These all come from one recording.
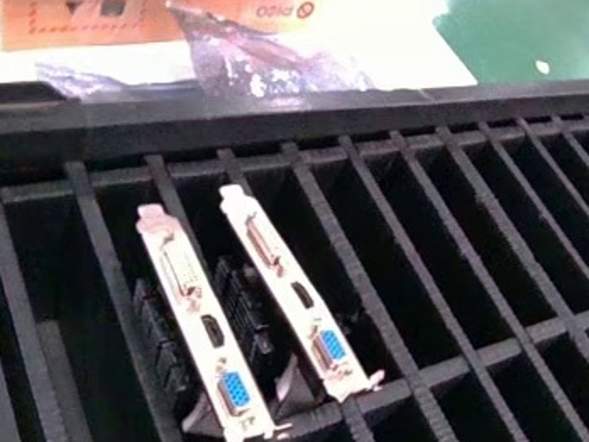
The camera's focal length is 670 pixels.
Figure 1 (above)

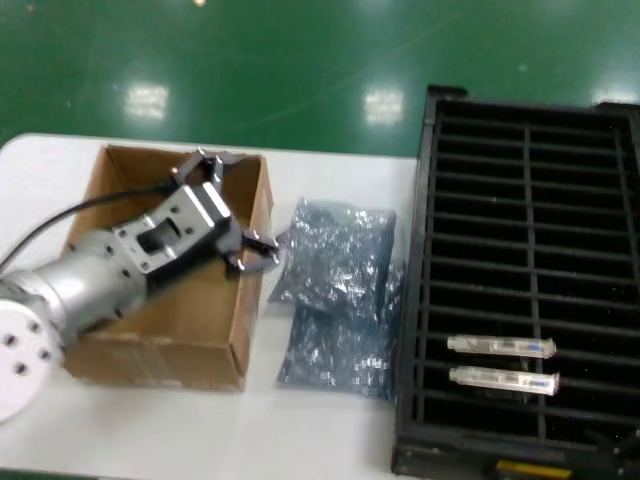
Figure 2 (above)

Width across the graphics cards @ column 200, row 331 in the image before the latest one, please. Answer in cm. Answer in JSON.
{"result_cm": 1.8}
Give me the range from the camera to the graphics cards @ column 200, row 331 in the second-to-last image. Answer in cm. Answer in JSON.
{"result_cm": 25.2}
